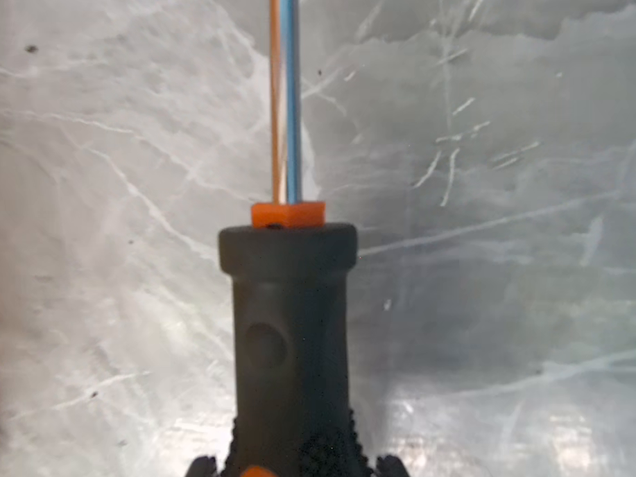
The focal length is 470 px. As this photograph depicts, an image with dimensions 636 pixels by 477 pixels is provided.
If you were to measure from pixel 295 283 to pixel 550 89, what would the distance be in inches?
2.89

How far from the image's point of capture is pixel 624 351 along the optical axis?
11.1cm

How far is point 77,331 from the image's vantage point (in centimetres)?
14.3

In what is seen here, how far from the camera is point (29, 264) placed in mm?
143

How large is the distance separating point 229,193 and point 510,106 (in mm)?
72

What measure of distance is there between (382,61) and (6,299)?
0.435ft

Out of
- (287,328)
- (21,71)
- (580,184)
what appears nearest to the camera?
(287,328)

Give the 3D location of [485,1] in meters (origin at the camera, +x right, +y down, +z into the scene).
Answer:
(0.038, -0.050, 0.104)

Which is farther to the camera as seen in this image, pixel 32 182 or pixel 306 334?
pixel 32 182

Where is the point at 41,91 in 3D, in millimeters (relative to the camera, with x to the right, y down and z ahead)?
(-79, -40, 132)

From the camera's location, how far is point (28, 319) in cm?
14.7

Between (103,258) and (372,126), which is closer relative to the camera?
(372,126)

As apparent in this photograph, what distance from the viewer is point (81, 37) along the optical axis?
0.126m

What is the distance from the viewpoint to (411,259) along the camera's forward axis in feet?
0.387

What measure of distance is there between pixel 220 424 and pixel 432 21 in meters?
0.117

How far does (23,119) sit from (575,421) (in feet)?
0.550

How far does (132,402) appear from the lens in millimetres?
144

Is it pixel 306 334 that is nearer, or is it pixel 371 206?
pixel 306 334

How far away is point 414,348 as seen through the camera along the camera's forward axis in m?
0.122

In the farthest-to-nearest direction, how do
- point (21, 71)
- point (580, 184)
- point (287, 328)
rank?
point (21, 71), point (580, 184), point (287, 328)

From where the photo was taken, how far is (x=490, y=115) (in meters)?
0.108

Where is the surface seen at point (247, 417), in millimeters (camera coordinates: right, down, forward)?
(-12, 28, 79)

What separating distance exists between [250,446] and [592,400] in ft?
0.280
